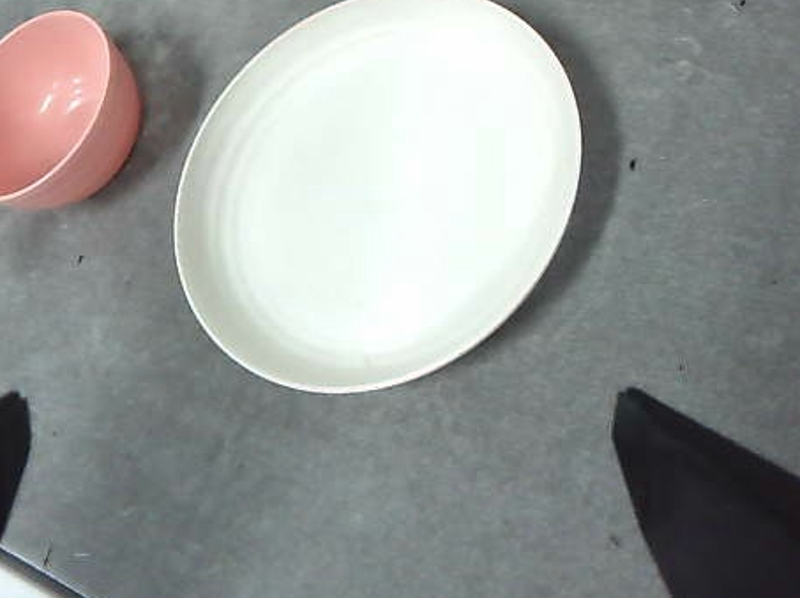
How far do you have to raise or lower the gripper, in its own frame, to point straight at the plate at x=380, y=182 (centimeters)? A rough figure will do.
Down: 5 centimetres
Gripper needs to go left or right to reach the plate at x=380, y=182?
Right
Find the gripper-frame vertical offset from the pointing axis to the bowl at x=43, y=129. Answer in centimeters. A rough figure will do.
Down: 5 centimetres
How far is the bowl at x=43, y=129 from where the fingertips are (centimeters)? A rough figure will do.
42 centimetres
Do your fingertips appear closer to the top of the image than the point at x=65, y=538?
Yes
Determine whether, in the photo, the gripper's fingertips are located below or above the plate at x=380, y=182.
Below
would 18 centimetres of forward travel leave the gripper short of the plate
Yes
